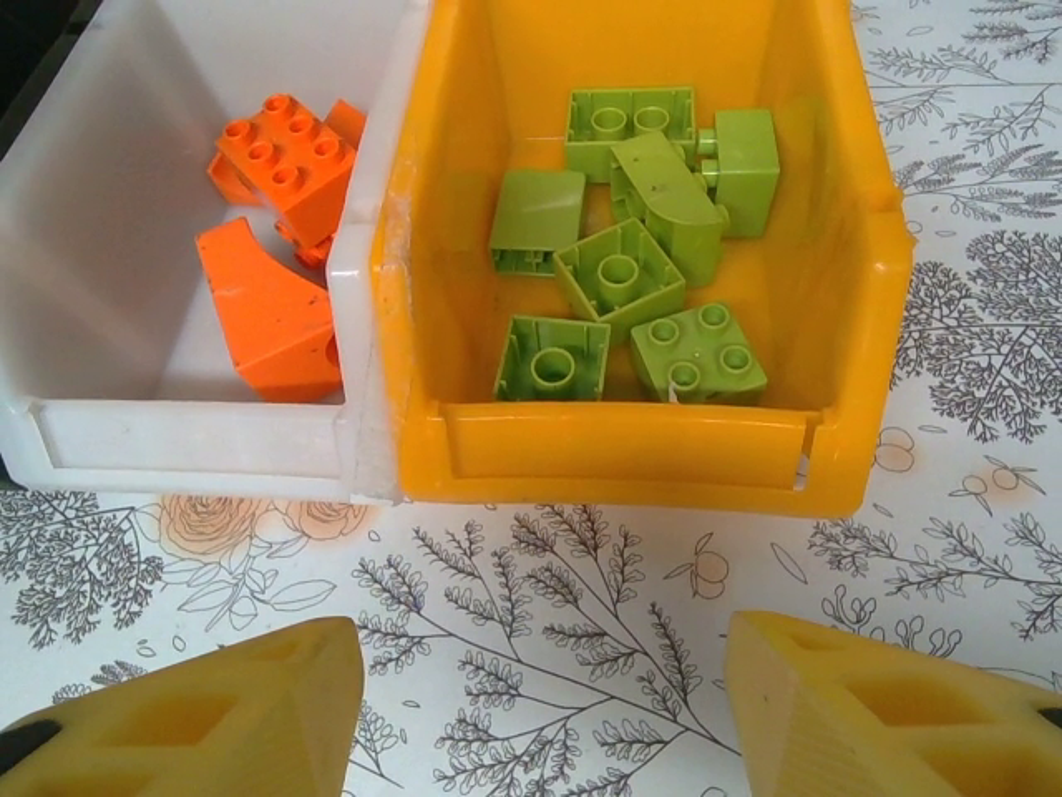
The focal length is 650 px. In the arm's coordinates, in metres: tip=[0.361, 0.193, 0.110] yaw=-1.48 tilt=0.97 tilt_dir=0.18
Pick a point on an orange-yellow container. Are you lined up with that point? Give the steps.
Orange-yellow container: pixel (817, 291)
Going straight down, the gripper lands at: (588, 704)
Error right in the image ≈ 0.068 m
Error up in the image ≈ 0.092 m
Image right, in the arm's axes = (cos(yaw), sin(yaw)) = (cos(-1.48), sin(-1.48)) = (0.091, -0.996)
Image up, in the arm's axes = (-sin(yaw), cos(yaw)) = (0.996, 0.091)
Move = error right × image right + error up × image up = 0.068 × (0.091, -0.996) + 0.092 × (0.996, 0.091) = (0.098, -0.059) m
Target = tip + move = (0.361, 0.193) + (0.098, -0.059) = (0.459, 0.134) m
Length of the move = √(0.098² + (-0.059)²) = 0.114 m
Lined up (within 0.02 m)? 0.114 ≥ 0.02, so no
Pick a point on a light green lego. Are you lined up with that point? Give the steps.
Light green lego: pixel (555, 357)
Going straight down, the gripper lands at: (588, 704)
Error right in the image ≈ -0.004 m
Error up in the image ≈ 0.093 m
Image right, in the arm's axes = (cos(yaw), sin(yaw)) = (cos(-1.48), sin(-1.48)) = (0.091, -0.996)
Image up, in the arm's axes = (-sin(yaw), cos(yaw)) = (0.996, 0.091)
Move = error right × image right + error up × image up = -0.004 × (0.091, -0.996) + 0.093 × (0.996, 0.091) = (0.092, 0.012) m
Target = tip + move = (0.361, 0.193) + (0.092, 0.012) = (0.453, 0.205) m
Length of the move = √(0.092² + 0.012²) = 0.093 m
Lined up (within 0.02 m)? 0.093 ≥ 0.02, so no
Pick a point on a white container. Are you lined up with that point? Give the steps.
White container: pixel (153, 377)
Going straight down, the gripper lands at: (588, 704)
Error right in the image ≈ -0.155 m
Error up in the image ≈ 0.111 m
Image right, in the arm's axes = (cos(yaw), sin(yaw)) = (cos(-1.48), sin(-1.48)) = (0.091, -0.996)
Image up, in the arm's axes = (-sin(yaw), cos(yaw)) = (0.996, 0.091)
Move = error right × image right + error up × image up = -0.155 × (0.091, -0.996) + 0.111 × (0.996, 0.091) = (0.096, 0.164) m
Target = tip + move = (0.361, 0.193) + (0.096, 0.164) = (0.457, 0.357) m
Length of the move = √(0.096² + 0.164²) = 0.190 m
Lined up (within 0.02 m)? 0.190 ≥ 0.02, so no
